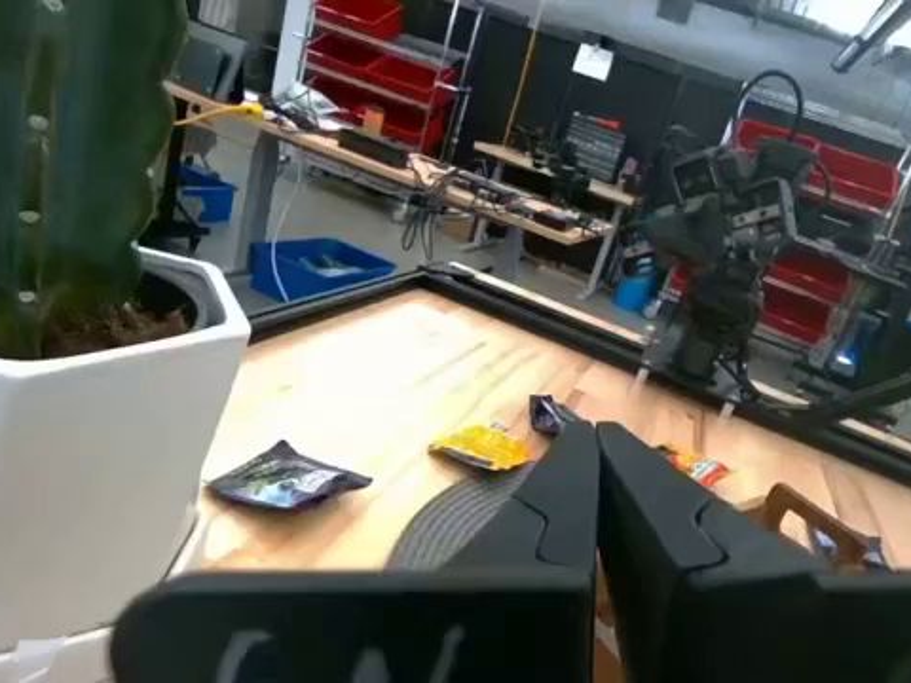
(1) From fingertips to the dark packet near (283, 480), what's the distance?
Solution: 29.7 centimetres in a straight line.
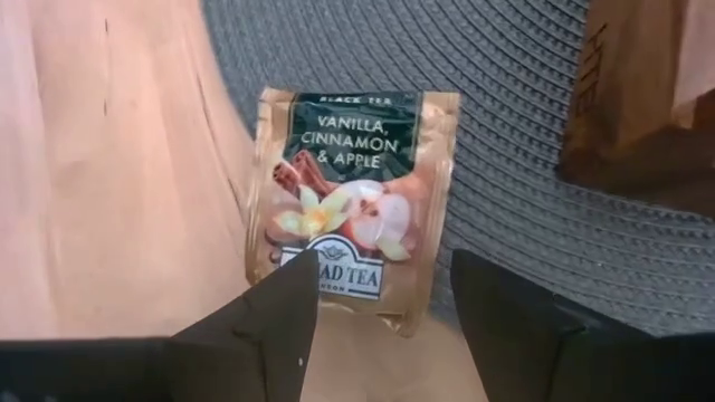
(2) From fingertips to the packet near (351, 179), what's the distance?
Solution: 2.8 centimetres in a straight line.
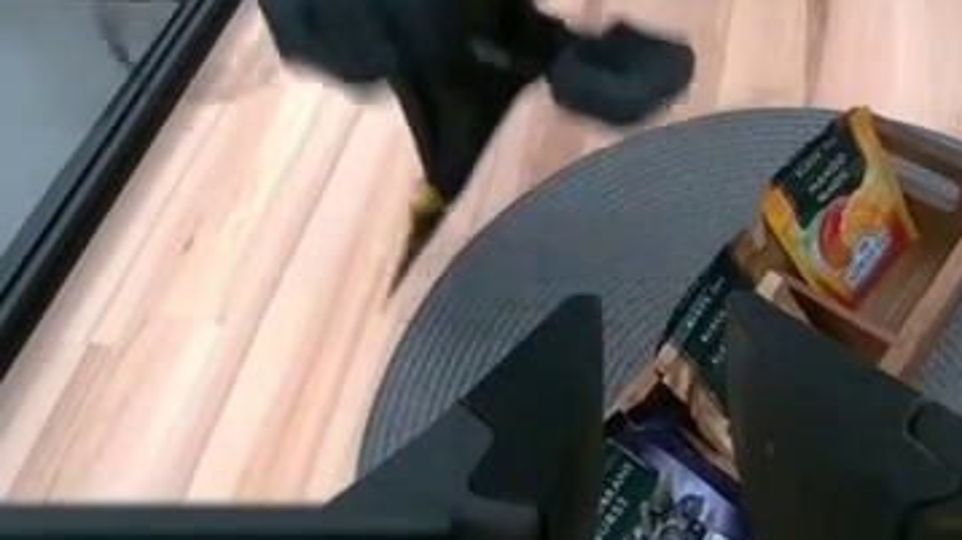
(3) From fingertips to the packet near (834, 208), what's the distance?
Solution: 25.9 centimetres in a straight line.
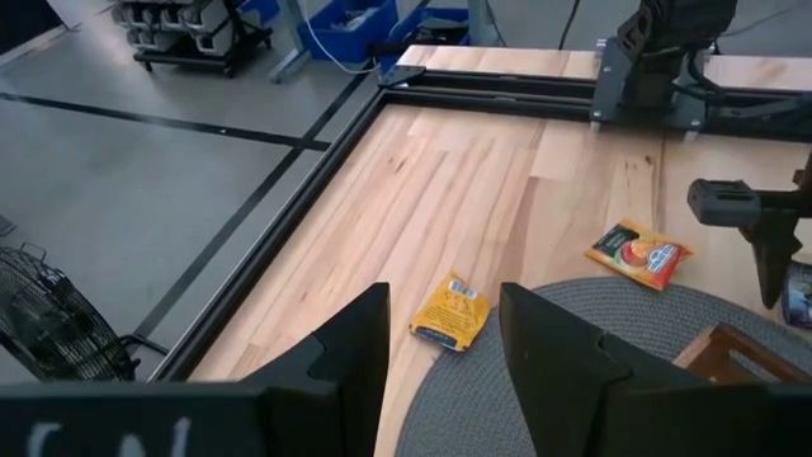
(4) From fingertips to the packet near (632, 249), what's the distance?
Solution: 35.5 centimetres in a straight line.
